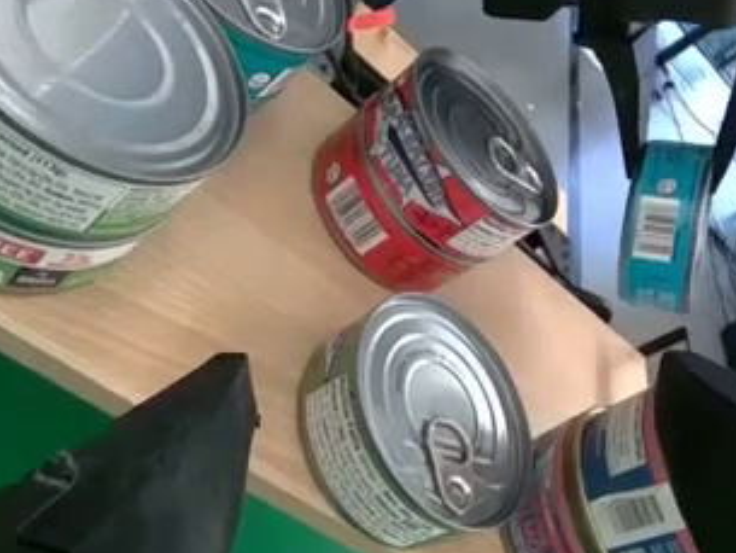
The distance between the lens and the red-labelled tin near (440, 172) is 289 mm.
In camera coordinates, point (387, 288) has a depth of 331 mm.
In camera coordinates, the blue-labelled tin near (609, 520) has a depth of 275 mm.
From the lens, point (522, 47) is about 3158 mm away.
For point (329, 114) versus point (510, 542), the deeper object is point (329, 114).
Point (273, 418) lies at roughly 264 mm from the camera.
